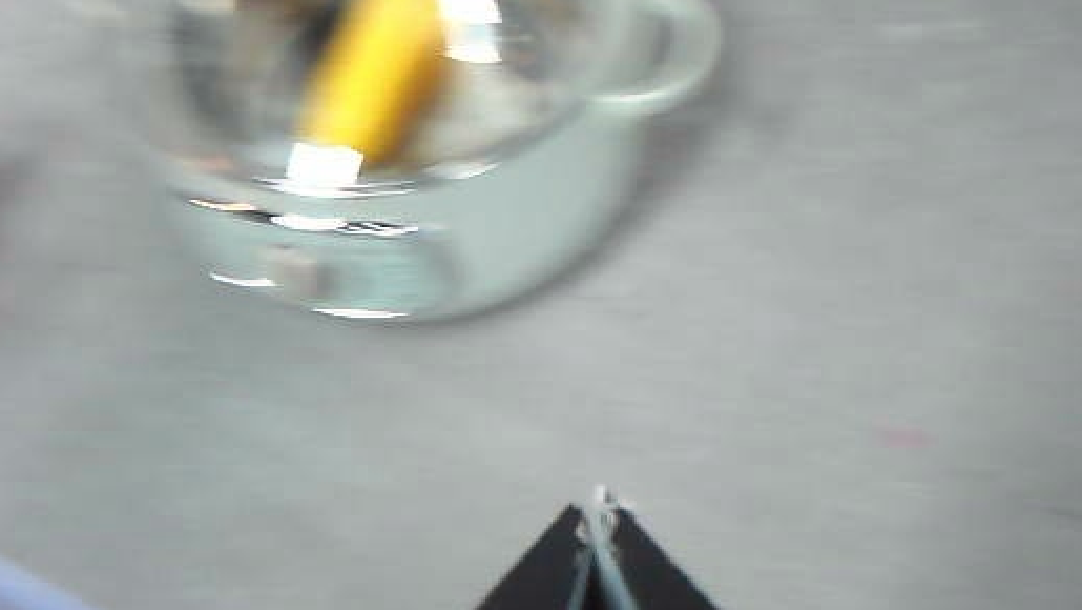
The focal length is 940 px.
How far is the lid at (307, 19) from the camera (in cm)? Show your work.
Real size ~ 22.6 cm
Edges: (131, 19), (620, 19)
Size in the image = 620 - 131 = 489 px
Distance from the camera = focal length * real size / size in the image = 940 * 22.6 / 489 = 43.4 cm
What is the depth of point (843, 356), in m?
0.50
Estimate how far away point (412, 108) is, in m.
0.51
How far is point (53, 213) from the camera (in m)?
0.54
